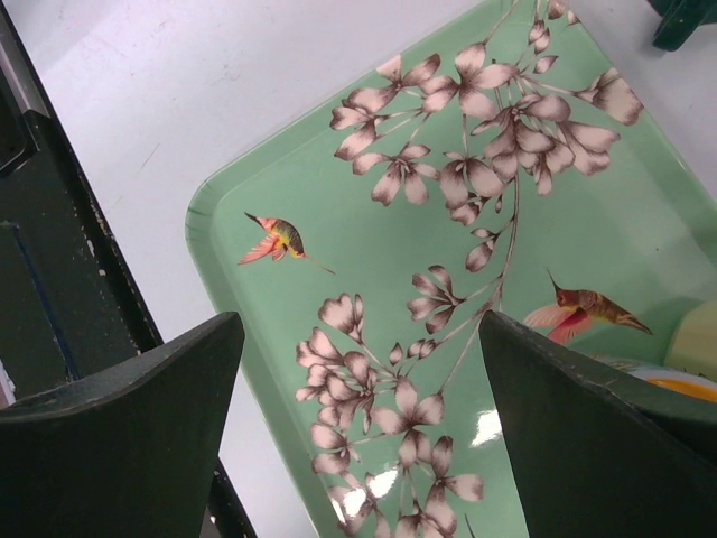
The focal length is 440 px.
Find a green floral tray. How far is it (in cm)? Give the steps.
Location: (494, 170)
Edges: (268, 421), (676, 154)
Span in pixels = √((676 − 268)² + (421 − 154)²) = 488 px
Physical span ≈ 31.2 cm
Depth = focal length × physical span / span in pixels = 440 × 31.2 / 488 = 28.1 cm
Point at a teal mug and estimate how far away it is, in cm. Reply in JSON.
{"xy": [670, 39], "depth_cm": 26.3}
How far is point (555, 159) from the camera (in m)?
0.286
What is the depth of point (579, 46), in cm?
28.4
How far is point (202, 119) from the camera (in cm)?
35.3
